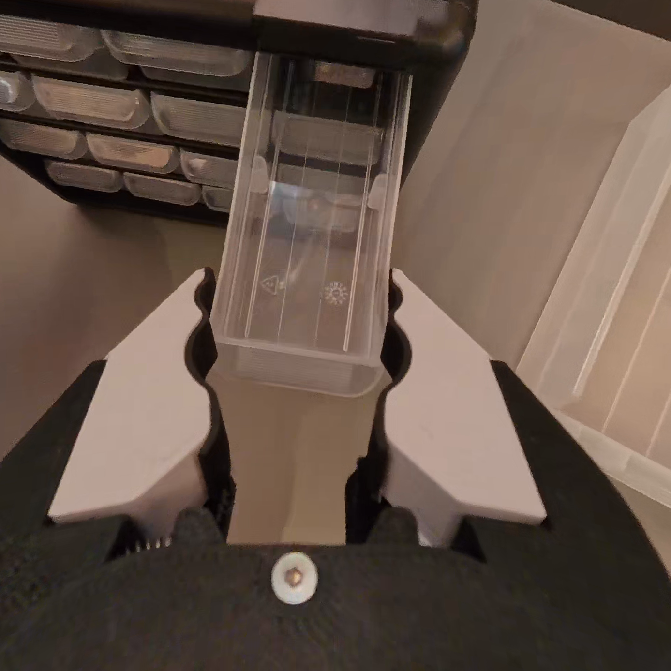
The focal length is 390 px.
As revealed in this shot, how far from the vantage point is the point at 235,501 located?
0.989 ft

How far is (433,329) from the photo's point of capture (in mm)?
104

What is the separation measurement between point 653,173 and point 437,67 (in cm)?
21.5

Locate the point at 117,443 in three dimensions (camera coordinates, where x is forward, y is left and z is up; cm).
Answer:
(6.9, 4.0, -1.9)

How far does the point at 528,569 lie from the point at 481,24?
0.450 meters

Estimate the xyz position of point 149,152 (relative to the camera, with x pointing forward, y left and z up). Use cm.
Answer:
(21.5, 11.1, 11.0)

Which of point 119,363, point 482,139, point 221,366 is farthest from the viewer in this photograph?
point 482,139

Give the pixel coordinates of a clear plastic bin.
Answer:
[664, 246]

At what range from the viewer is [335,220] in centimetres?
14.4

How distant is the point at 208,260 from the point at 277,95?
0.646 ft

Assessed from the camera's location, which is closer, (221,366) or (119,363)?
(119,363)

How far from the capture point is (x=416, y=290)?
119 millimetres

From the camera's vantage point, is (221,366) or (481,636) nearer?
(481,636)

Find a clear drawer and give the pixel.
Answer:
[307,226]

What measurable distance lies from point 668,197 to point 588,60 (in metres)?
0.141

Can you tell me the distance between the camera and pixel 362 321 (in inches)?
4.97

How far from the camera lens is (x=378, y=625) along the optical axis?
0.160 feet

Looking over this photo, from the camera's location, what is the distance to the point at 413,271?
33.0 cm

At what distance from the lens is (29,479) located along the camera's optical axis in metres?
0.062
